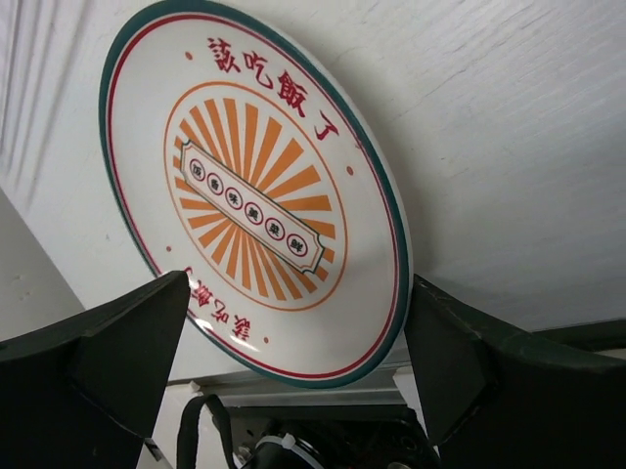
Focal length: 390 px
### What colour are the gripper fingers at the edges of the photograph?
Black

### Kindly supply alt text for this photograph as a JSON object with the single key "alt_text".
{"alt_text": "A patterned plate bearing Chinese characters on a light surface, seen between two gripper fingers."}

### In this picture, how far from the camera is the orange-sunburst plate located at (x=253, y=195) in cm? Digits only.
17.1

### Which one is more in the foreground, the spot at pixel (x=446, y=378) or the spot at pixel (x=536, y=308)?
spot at pixel (x=446, y=378)

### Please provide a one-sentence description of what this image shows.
A decorated plate with Chinese characters and a radiating central design rests on a pale surface, with the dark fingers of a gripper on either side of its near edge.

